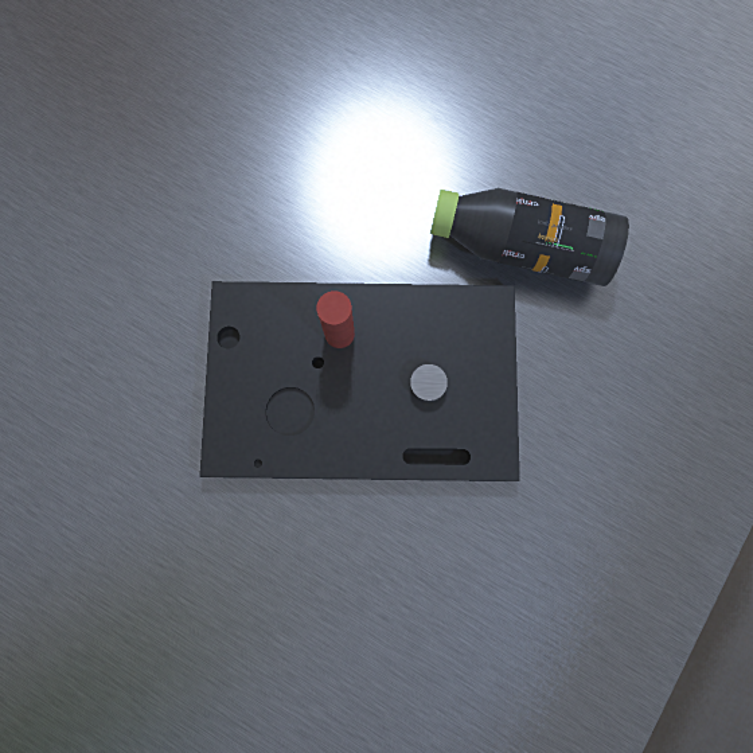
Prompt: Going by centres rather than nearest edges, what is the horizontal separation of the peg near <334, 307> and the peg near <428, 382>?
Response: about 7 cm

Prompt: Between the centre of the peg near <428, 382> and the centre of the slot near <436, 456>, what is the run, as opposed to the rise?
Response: about 5 cm

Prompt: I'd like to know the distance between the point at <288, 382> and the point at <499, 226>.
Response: about 17 cm

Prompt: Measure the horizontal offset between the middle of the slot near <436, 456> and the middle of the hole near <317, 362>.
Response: about 10 cm

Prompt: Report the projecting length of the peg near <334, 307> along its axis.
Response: about 6 cm

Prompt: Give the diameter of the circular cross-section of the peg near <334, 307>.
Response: about 2 cm

